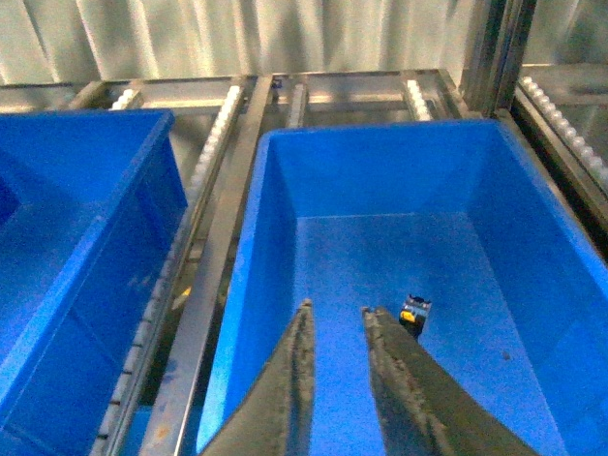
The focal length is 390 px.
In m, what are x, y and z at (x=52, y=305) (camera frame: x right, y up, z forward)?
(-0.221, -0.068, 0.336)

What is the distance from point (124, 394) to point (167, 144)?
36.9 cm

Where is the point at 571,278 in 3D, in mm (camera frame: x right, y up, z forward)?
(260, -49, 369)

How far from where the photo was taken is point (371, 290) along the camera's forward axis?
21.32 inches

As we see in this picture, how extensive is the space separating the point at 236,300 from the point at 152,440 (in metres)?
0.186

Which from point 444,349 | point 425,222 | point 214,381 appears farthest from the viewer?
point 425,222

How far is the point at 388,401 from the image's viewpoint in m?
0.079

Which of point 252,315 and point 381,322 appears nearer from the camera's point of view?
point 381,322

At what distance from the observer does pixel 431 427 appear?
0.202 ft

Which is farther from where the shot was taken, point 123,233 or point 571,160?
point 571,160

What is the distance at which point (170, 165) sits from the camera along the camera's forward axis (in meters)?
0.627

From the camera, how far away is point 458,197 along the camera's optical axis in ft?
2.095

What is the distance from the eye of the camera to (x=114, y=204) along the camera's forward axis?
1.449 ft

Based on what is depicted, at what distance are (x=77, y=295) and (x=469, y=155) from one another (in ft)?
1.817

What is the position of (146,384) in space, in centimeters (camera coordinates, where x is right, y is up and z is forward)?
(-19.7, -19.6, 47.7)

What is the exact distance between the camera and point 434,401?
65 mm

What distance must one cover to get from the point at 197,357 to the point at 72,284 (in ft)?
0.546

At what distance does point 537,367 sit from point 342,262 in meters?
0.281

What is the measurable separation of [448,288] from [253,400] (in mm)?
516

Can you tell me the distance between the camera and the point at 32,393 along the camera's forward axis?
1.081 ft

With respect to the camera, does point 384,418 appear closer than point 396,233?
Yes

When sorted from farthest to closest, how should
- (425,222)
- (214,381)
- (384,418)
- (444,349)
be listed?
(425,222)
(444,349)
(214,381)
(384,418)

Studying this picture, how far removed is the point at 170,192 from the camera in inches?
24.56
